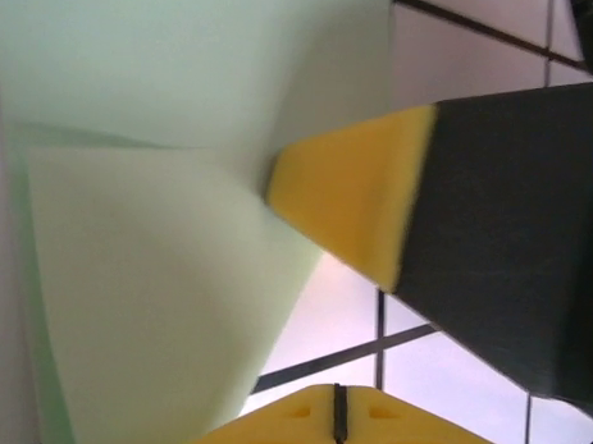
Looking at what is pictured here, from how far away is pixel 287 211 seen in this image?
0.110 m

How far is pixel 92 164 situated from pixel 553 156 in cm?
8.2

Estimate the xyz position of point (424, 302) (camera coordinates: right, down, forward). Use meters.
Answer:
(0.023, 0.014, 0.088)

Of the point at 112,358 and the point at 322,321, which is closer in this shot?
the point at 112,358

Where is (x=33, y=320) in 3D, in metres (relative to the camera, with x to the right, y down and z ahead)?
(-0.045, 0.017, 0.090)

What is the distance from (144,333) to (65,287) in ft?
0.059

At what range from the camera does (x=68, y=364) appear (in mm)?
94

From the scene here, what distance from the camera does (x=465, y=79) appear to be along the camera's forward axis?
165 millimetres

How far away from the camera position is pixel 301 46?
12.1cm

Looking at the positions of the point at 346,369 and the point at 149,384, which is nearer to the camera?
the point at 149,384

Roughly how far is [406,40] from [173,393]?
112 millimetres

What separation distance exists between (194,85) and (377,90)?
55 millimetres

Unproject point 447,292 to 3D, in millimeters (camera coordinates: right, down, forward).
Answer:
(27, 12, 87)

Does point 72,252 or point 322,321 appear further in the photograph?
point 322,321

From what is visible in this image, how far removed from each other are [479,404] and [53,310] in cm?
15.7

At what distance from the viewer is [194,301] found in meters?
0.109

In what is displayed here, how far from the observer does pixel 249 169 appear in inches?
4.53

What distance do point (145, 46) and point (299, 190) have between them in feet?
0.133

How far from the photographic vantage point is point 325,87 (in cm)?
12.7

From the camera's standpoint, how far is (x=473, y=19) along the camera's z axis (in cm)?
16.5

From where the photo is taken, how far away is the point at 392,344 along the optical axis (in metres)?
0.151
